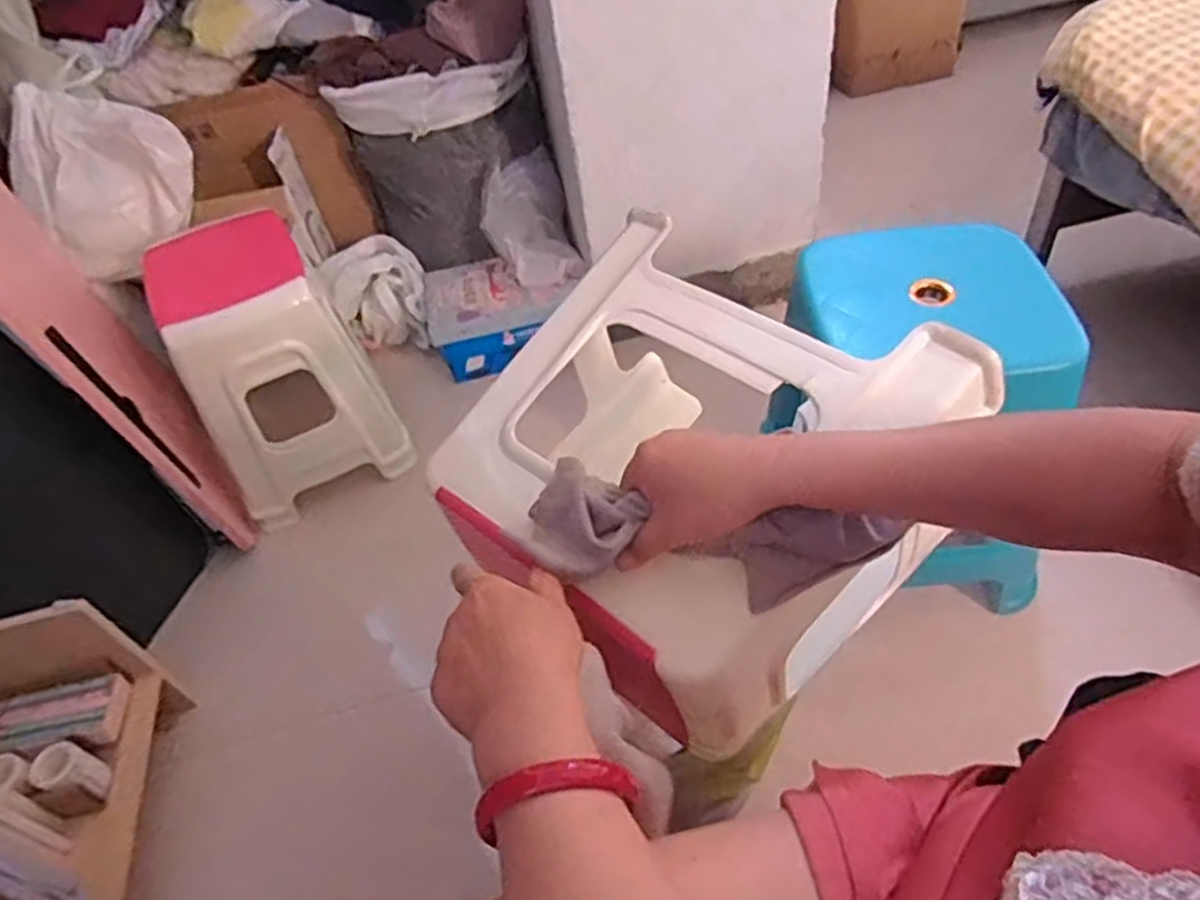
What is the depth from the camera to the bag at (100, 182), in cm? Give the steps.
Edge pixels: (104, 98), (104, 282)
Physical size across the view ~ 27.9 cm
Size in pixels = 282 - 98 = 184 px
Focal length ~ 780 px
Depth = focal length * physical size / size in pixels = 780 * 27.9 / 184 = 118.3 cm
